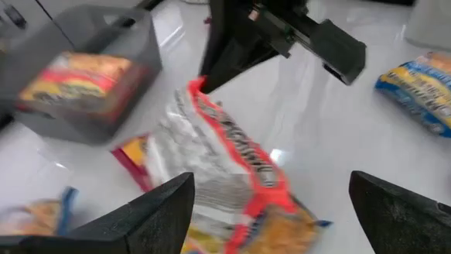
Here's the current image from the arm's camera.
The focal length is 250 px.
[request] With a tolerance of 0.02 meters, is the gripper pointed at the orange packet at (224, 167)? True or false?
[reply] false
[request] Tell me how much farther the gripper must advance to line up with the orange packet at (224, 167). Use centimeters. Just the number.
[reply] 5.2
